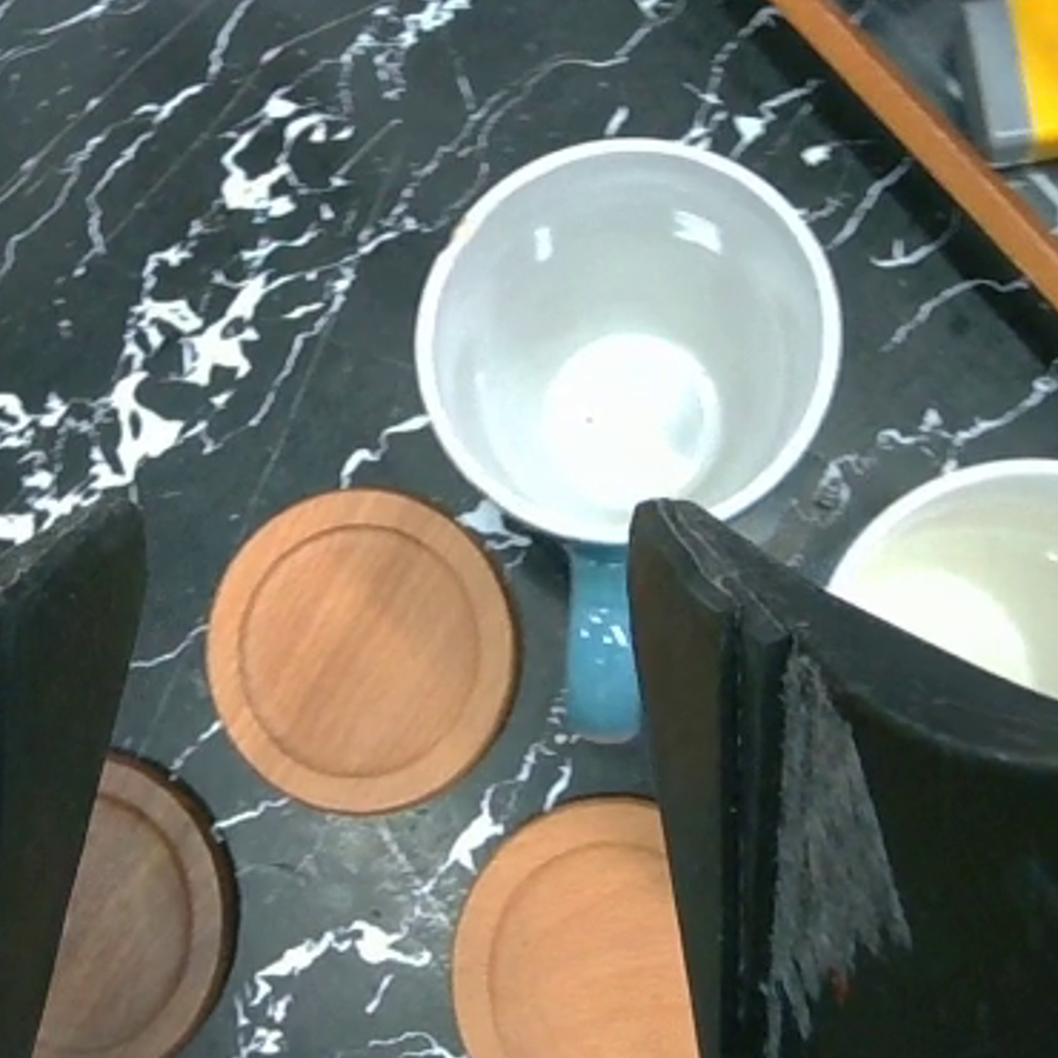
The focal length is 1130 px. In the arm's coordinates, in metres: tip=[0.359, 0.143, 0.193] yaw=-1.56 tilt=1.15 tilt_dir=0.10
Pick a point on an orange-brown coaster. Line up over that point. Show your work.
Orange-brown coaster: pixel (364, 644)
Spot straight below the gripper: (522, 607)
Error right in the image ≈ -0.044 m
Error up in the image ≈ -0.011 m
Image right, in the arm's axes = (cos(yaw), sin(yaw)) = (cos(-1.56), sin(-1.56)) = (0.011, -1.000)
Image up, in the arm's axes = (-sin(yaw), cos(yaw)) = (1.000, 0.011)
Move = error right · image right + error up · image up = -0.044 · (0.011, -1.000) + (-0.011) · (1.000, 0.011) = (-0.011, 0.044) m
New position = tip + move = (0.359, 0.143) + (-0.011, 0.044) = (0.348, 0.187) m
Distance to move = √((-0.011)² + 0.044²) = 0.045 m
Lined up to begin with (within 0.02 m)? 0.045 ≥ 0.02, so no
